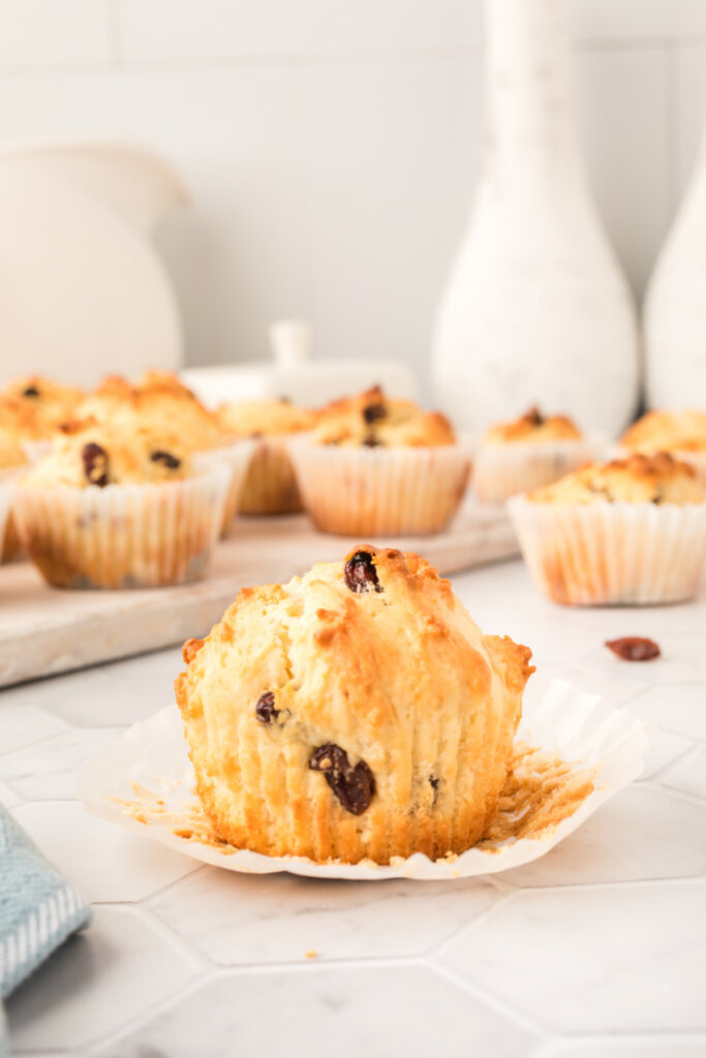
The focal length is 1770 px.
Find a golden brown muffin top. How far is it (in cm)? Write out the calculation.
Pixel: (351, 652)
Endpoints: (186, 664), (526, 649)
Size in the image = √((526 − 186)² + (664 − 649)²) = 340 px
Actual size ≈ 7.0 cm
Depth = focal length × actual size / size in the image = 1770 × 7.0 / 340 = 36.4 cm
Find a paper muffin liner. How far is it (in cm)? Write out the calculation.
Pixel: (519, 833)
Endpoints: (91, 807), (642, 769)
Size in the image = √((642 − 91)² + (807 − 769)²) = 552 px
Actual size ≈ 12.0 cm
Depth = focal length × actual size / size in the image = 1770 × 12.0 / 552 = 38.5 cm
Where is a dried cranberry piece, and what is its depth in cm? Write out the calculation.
Pixel: (344, 778)
Endpoints: (318, 747), (368, 806)
Size in the image = √((368 − 318)² + (806 − 747)²) = 77 px
Actual size ≈ 1.6 cm
Depth = focal length × actual size / size in the image = 1770 × 1.6 / 77 = 36.8 cm
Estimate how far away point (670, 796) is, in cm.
40.3
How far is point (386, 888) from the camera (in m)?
0.358
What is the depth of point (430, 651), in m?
0.360
